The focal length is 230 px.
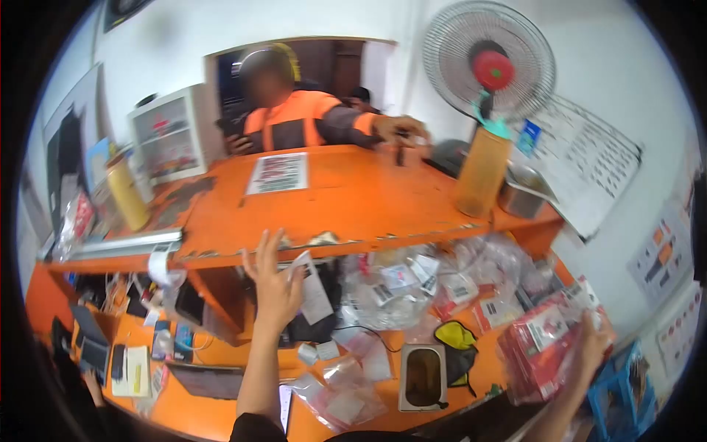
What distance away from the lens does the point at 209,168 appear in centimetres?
57.0

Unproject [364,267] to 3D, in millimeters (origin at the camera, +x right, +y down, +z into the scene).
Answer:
(-2, 95, 569)

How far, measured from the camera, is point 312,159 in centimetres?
61.8

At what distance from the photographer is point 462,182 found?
0.460m

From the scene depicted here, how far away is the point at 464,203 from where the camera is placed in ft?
1.571

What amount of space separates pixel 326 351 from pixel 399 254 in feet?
1.127

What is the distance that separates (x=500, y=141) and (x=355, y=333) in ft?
2.029

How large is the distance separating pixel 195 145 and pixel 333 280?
1.941 feet

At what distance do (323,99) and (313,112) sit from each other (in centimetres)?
6.2

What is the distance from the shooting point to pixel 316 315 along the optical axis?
41.8cm

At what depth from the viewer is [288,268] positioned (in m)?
0.322

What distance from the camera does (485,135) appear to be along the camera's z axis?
1.188ft

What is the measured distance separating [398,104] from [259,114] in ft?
1.826

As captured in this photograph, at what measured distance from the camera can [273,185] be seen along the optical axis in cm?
51.2

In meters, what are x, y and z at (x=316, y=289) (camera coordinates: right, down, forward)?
(-0.086, 0.107, 0.390)

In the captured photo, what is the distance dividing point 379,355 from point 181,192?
2.401 ft

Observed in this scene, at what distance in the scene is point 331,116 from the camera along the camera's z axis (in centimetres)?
70.7

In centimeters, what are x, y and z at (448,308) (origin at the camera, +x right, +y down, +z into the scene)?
(25.9, 24.4, 64.3)
